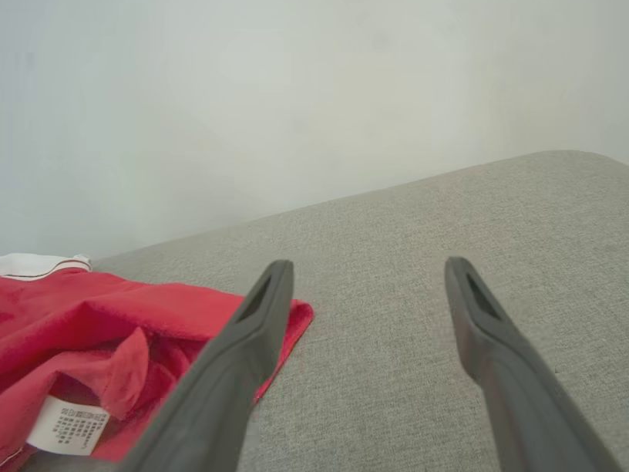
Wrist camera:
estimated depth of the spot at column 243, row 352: 0.084 meters
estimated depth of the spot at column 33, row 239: 0.688 meters
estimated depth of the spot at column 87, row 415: 0.216 meters
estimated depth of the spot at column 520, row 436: 0.058 meters
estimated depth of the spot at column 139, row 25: 0.535 meters
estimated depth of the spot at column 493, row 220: 0.311 meters
